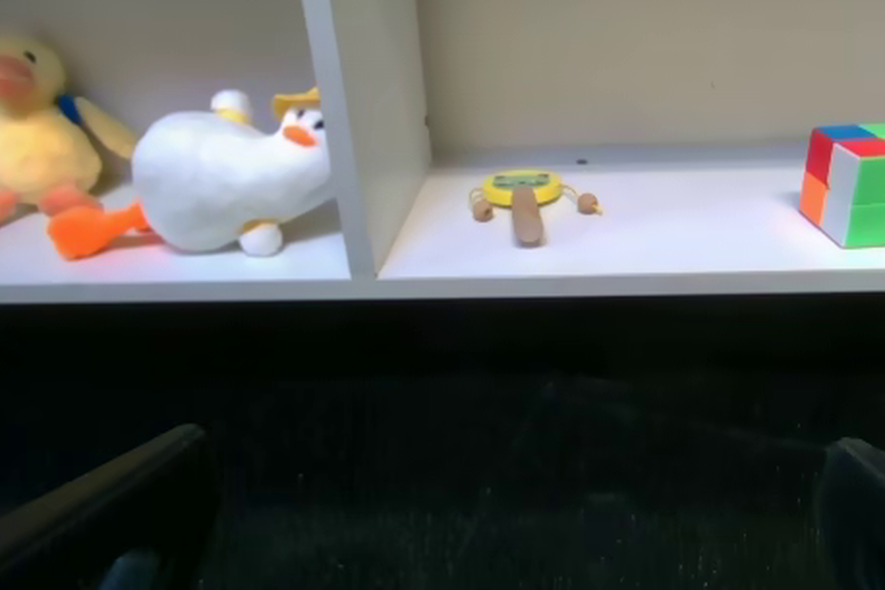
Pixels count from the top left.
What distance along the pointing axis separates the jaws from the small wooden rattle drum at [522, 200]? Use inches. Roughly 10.8 in ahead of the tips.
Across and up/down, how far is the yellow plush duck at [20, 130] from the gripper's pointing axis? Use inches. To center the yellow plush duck at [20, 130] on the tool axis, the gripper moves 12.5 in to the left and 1.9 in down.
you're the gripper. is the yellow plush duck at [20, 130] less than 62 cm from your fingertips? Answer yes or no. Yes.
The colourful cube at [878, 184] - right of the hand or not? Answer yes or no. Yes.
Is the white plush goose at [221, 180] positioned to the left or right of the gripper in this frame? Left.
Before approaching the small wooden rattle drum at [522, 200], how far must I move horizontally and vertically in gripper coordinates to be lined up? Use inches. It's 0.1 in to the left and 3.2 in down.
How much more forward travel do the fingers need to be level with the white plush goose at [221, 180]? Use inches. Roughly 8.8 in.
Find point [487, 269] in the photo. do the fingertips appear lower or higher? The fingertips are lower in the photo.
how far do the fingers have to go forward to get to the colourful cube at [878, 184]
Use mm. I'd say 213 mm.
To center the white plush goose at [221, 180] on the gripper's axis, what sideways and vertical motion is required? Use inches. In gripper coordinates, pointing the fingers straight at the white plush goose at [221, 180] calls for a shift of 6.1 in to the left and 1.9 in down.
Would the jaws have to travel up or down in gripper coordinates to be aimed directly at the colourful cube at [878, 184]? For pointing at the colourful cube at [878, 184], the required vertical shift in the end effector's frame is down.
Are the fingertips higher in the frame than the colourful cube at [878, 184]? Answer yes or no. No.
